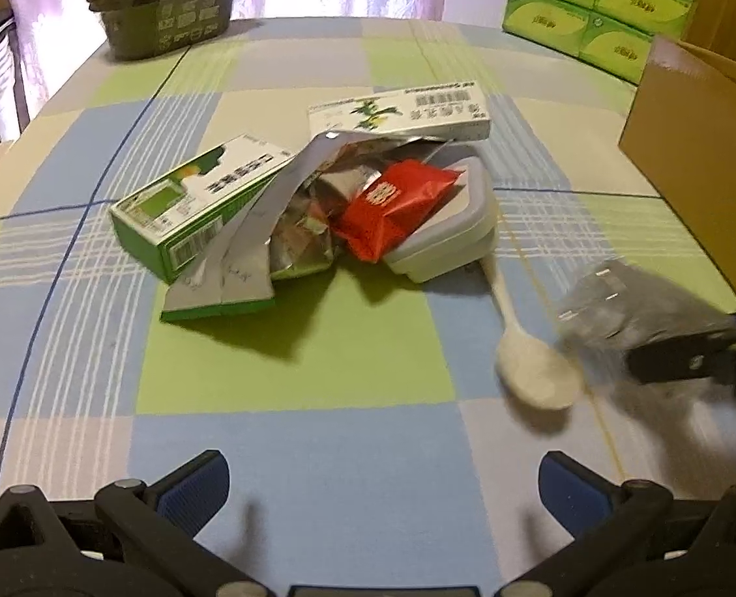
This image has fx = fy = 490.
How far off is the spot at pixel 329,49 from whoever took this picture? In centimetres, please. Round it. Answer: The distance from the camera to the spot at pixel 329,49 is 52 centimetres.
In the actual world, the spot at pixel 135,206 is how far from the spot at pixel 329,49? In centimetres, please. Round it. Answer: Going straight from the spot at pixel 135,206 to the spot at pixel 329,49 covers 37 centimetres.
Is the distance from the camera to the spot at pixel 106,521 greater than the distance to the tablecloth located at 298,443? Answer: no
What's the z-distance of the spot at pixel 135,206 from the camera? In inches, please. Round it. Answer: The spot at pixel 135,206 has a depth from the camera of 10 inches.
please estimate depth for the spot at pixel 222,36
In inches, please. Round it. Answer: Looking through the camera, the spot at pixel 222,36 is about 22 inches away.
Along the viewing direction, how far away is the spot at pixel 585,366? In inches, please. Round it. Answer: Seen from the camera, the spot at pixel 585,366 lies at a depth of 9 inches.
